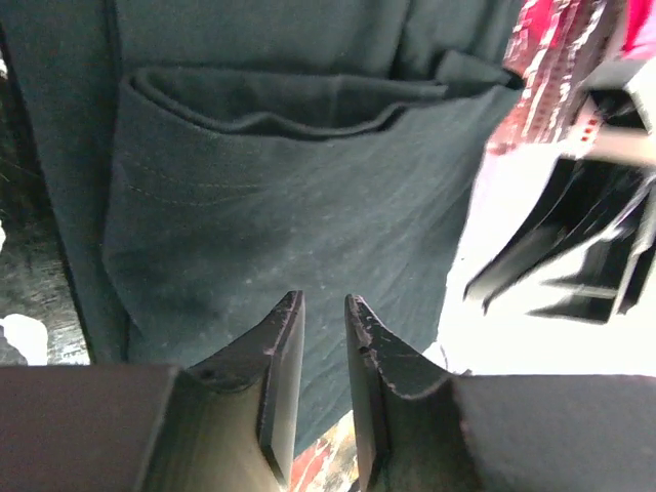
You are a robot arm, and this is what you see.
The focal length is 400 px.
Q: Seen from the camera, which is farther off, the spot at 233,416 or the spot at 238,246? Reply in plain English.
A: The spot at 238,246 lies farther out.
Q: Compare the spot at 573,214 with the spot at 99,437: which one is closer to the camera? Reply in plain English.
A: Pretty sure it's the spot at 99,437.
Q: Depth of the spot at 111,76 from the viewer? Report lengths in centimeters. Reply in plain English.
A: That's 9.9 cm.
